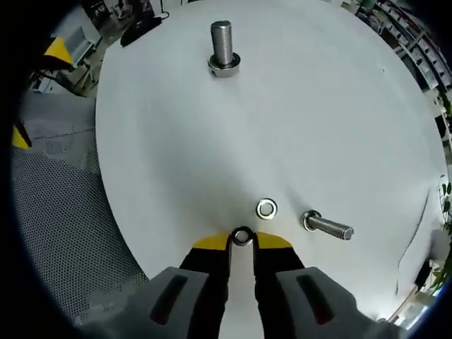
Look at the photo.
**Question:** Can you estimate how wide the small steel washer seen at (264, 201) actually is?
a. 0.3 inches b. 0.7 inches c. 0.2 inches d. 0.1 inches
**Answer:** b

